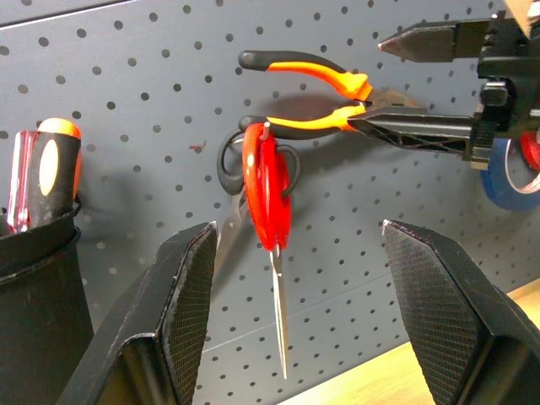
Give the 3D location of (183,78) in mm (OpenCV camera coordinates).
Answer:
(-63, -94, 247)

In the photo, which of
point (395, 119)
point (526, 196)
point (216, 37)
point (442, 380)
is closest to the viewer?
point (442, 380)

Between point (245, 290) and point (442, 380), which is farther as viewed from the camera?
point (245, 290)

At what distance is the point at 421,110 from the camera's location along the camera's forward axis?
215 mm

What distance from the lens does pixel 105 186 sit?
25.2 cm

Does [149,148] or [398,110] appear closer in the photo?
[398,110]

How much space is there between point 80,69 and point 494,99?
257 mm

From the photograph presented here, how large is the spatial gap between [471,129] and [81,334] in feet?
0.831

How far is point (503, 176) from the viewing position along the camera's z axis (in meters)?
0.289

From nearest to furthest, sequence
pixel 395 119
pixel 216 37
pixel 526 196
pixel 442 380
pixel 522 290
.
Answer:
1. pixel 442 380
2. pixel 395 119
3. pixel 216 37
4. pixel 526 196
5. pixel 522 290

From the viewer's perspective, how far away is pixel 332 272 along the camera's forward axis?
0.332 m

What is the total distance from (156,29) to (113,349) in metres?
0.238

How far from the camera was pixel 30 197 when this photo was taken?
0.188 m

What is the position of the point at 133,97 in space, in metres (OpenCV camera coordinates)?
(-0.098, -0.078, 0.242)

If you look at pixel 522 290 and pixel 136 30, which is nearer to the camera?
pixel 136 30

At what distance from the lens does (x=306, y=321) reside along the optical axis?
342 mm

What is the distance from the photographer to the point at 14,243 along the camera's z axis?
0.519ft

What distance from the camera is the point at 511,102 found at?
169mm

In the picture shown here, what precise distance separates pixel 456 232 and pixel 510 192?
2.98 inches

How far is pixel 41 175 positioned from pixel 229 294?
0.597 ft

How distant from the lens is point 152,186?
0.262 meters

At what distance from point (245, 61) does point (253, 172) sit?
82 millimetres

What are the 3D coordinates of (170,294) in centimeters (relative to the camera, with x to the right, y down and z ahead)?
(-2.0, 1.9, 6.7)
